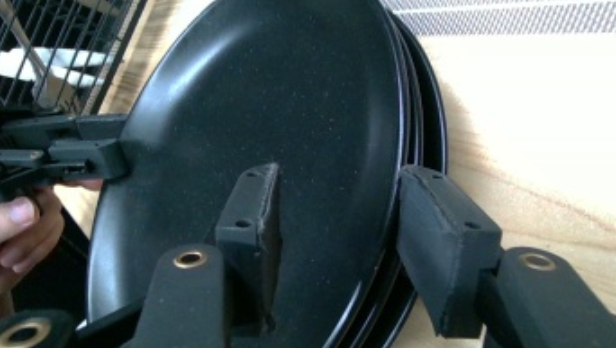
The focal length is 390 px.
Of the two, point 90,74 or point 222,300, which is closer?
point 222,300

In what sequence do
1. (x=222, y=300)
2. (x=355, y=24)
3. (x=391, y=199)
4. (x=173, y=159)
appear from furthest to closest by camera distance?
(x=173, y=159) → (x=355, y=24) → (x=391, y=199) → (x=222, y=300)

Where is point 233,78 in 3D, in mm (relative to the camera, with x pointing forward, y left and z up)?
(223, 42, 54)

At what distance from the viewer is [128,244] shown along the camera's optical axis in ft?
0.769

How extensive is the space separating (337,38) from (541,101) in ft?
0.267

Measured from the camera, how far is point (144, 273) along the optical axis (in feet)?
0.726

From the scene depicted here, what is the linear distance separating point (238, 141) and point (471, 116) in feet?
0.378

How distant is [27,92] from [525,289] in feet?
1.480

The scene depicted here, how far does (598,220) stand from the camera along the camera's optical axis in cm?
11.2

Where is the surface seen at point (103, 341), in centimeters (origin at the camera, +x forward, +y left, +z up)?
(6.4, 3.4, -2.8)

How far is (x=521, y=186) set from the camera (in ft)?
0.423

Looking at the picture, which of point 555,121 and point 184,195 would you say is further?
point 184,195

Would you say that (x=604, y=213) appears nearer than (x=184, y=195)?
Yes

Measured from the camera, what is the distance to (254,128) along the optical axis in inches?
7.93

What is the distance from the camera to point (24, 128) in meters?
0.261

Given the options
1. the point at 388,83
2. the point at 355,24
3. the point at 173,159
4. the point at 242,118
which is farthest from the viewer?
the point at 173,159

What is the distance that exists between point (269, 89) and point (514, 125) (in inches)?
4.49

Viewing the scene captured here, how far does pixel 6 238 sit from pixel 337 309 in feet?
0.814

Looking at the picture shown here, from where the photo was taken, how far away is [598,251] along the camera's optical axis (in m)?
0.110

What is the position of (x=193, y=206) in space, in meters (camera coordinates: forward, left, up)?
(0.216, 0.063, -0.018)

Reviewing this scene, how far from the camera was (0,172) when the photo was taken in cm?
21.5

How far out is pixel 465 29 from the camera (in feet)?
0.532

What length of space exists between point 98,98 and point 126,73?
4.3 centimetres
